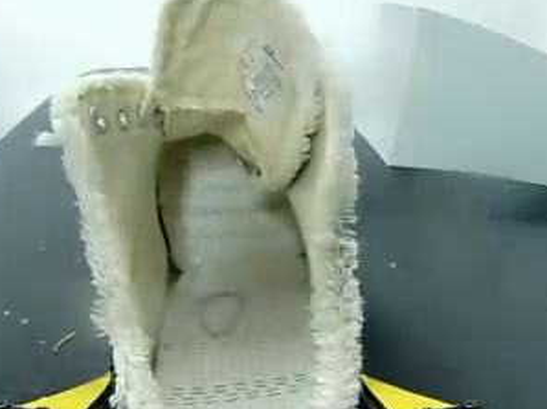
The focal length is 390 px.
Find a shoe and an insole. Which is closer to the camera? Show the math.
Shoe: pixel (239, 243), depth ≈ 17.1 cm
Insole: pixel (234, 364), depth ≈ 13.5 cm
Depths: 13.5 < 17.1
Closer to the camera: insole
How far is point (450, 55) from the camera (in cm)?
25.3
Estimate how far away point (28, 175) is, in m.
0.267
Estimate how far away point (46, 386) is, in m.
0.131
